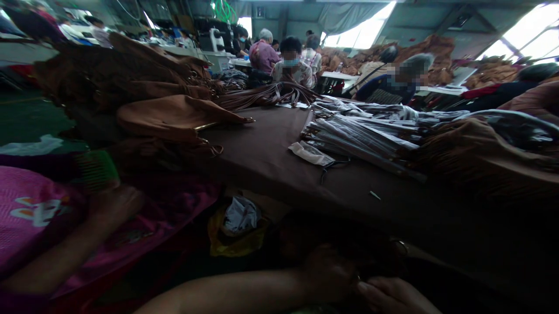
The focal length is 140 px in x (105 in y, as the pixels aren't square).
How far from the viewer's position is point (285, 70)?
3.918 ft

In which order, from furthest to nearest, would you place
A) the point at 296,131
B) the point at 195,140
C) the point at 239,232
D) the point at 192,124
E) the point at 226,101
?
the point at 226,101, the point at 239,232, the point at 296,131, the point at 192,124, the point at 195,140

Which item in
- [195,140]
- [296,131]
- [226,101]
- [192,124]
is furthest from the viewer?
[226,101]

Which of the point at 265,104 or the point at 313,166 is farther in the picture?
the point at 265,104

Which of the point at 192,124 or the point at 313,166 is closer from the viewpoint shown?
the point at 313,166

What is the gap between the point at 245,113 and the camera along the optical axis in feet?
2.27

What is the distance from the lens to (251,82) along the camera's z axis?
105.5cm

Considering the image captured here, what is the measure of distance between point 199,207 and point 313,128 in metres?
0.62

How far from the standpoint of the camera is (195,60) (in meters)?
0.77

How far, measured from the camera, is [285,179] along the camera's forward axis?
0.36 m

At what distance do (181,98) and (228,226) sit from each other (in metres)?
0.75

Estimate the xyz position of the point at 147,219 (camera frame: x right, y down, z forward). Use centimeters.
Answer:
(-38.5, 24.5, 39.3)

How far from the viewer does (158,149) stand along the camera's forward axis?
0.42 meters

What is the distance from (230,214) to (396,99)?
5.598 ft

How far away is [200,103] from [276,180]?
521mm

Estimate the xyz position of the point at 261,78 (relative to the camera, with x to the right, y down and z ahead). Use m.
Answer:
(-0.146, -0.775, 1.035)

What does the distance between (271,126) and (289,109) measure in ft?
0.81

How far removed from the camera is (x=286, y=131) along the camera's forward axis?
0.58m

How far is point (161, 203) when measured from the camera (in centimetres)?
43.4

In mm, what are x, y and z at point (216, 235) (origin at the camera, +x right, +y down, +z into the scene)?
(-294, 483, 621)

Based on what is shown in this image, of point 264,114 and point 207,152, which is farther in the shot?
point 264,114

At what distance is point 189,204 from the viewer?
50.6cm

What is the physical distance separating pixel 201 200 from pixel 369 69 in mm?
2519
